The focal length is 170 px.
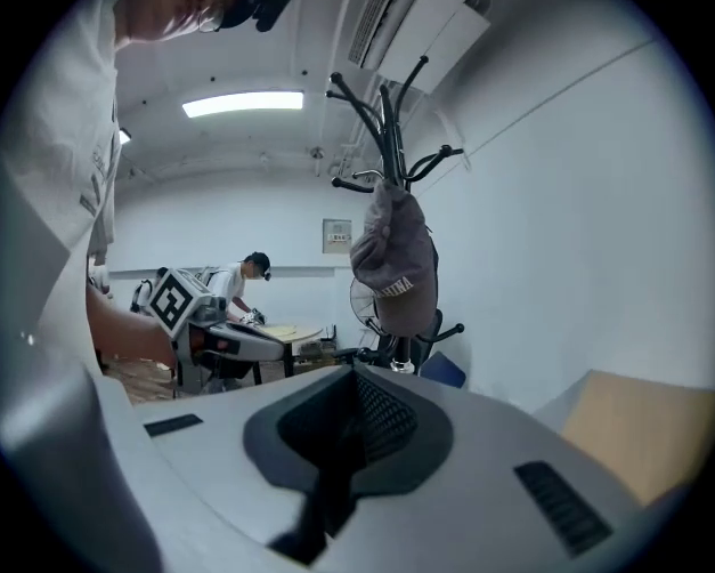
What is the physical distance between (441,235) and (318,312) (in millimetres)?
2011

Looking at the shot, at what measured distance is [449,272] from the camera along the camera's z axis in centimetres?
134.7

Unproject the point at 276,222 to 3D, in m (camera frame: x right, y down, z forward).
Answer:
(-1.241, -0.986, 2.399)

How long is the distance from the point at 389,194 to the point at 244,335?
29.7 centimetres

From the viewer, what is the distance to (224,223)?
2161 millimetres

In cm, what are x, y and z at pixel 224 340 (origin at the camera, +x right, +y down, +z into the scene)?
(-16.6, 6.8, 17.8)

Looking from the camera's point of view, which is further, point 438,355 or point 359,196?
point 359,196

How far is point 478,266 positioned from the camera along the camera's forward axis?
1.068 metres

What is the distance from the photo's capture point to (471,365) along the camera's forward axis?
43.22 inches

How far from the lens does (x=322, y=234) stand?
2593 millimetres

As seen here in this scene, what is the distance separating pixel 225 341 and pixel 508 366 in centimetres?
134.0

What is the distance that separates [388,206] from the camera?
24.2cm

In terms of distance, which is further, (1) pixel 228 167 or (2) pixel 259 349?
(1) pixel 228 167

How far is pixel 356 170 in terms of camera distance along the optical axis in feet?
8.386

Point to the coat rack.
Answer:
(383, 121)

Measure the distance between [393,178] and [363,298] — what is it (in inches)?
68.05

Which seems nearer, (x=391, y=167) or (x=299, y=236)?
(x=391, y=167)

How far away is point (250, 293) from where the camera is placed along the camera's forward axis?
2325 mm
